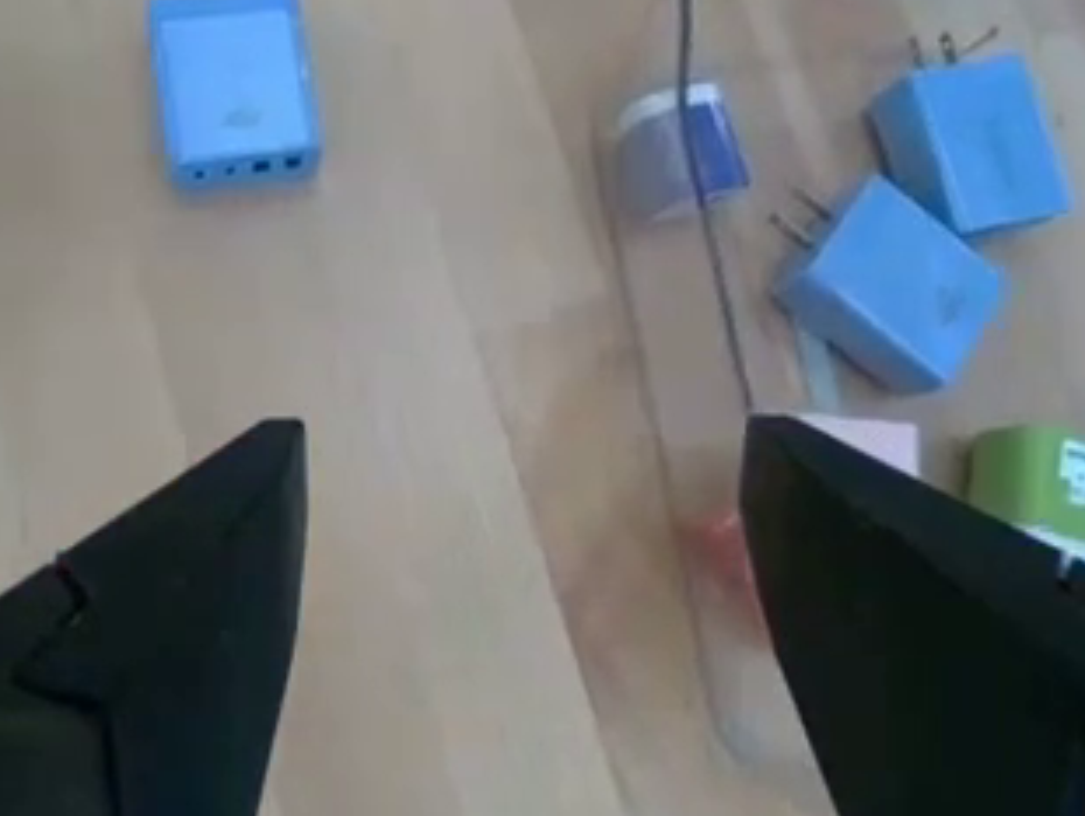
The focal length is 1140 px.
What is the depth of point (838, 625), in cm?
8.6
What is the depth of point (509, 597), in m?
0.341
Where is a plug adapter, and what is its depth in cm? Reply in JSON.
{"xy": [232, 68], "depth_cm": 34.1}
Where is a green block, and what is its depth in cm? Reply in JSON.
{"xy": [1041, 471], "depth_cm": 33.8}
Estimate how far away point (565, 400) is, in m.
0.359
